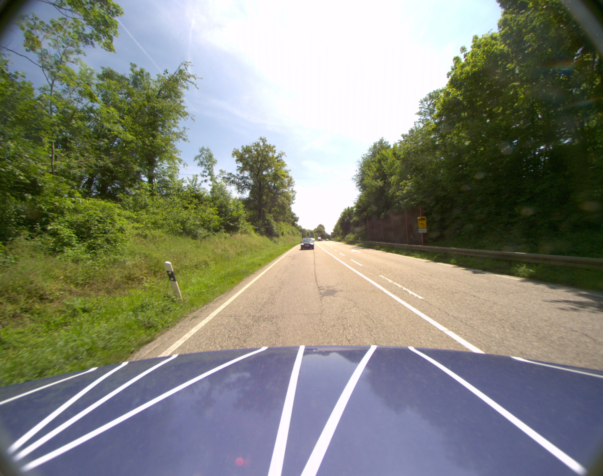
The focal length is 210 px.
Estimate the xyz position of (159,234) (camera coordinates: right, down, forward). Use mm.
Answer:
(-7286, -301, 10790)

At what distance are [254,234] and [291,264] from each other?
1815 cm

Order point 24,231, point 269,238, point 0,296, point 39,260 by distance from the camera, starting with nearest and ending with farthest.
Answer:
point 0,296, point 39,260, point 24,231, point 269,238

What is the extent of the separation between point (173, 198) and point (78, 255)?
40.0 ft

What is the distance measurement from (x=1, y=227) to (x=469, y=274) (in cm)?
1495

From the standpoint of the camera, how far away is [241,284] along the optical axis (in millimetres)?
8059

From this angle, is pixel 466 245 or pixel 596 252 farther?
pixel 466 245

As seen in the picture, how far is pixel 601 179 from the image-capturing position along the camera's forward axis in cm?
818

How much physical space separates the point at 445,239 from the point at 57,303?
2052 cm

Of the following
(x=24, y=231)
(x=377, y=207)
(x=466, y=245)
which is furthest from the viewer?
(x=377, y=207)

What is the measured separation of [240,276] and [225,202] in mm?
12450

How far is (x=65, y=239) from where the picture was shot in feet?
19.8

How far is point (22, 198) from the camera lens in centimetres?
520

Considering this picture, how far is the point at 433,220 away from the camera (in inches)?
680

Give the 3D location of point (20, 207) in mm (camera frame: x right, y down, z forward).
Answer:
(-8215, -958, 6170)

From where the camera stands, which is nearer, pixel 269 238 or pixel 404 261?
pixel 404 261

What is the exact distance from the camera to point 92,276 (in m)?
5.76

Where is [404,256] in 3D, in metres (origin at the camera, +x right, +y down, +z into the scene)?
(7.25, 1.17, 15.15)

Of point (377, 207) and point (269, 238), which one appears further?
point (269, 238)

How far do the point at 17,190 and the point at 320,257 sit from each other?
13950 mm

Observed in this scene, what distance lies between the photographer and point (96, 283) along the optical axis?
570 cm

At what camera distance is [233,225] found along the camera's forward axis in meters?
21.1

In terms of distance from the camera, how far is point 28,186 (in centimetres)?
525
